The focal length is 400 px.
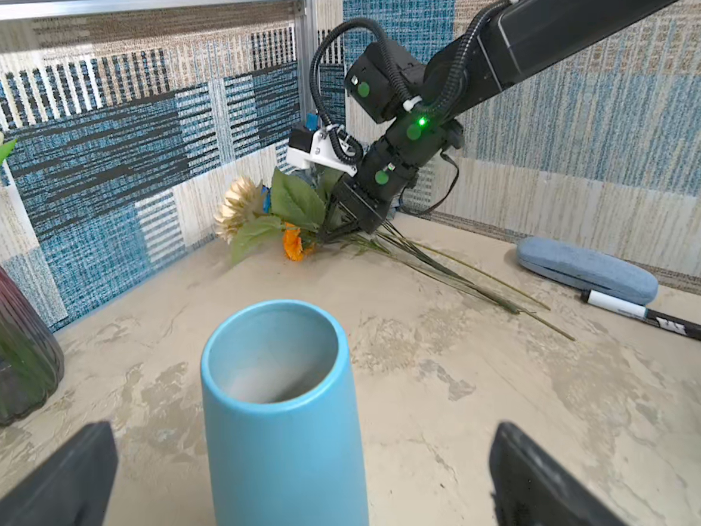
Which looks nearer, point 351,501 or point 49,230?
point 351,501

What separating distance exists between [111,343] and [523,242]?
0.595 metres

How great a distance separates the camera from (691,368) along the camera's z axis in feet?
1.609

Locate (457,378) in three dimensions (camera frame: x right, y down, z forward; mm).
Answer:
(111, 113, 470)

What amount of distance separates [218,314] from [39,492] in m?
0.497

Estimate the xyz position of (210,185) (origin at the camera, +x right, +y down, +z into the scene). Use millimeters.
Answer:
(-263, -135, 707)

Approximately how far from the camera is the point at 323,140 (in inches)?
18.79

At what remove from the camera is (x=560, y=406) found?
44.7 centimetres

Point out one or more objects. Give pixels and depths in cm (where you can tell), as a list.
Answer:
- blue vase (280, 428): 16.8 cm
- cream sunflower (240, 207): 62.9 cm
- blue glasses case (584, 270)
- marker (659, 319): 53.7 cm

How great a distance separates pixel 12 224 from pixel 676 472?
2.417ft

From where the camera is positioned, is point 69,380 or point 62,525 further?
point 69,380

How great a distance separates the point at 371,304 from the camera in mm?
569

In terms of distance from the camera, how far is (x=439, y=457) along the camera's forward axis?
398mm

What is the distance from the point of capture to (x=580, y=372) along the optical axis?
481mm

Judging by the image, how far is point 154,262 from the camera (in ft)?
2.137

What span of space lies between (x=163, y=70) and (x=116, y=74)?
0.077m

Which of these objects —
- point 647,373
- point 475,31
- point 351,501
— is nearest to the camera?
point 351,501

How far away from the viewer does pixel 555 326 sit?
53.6 cm
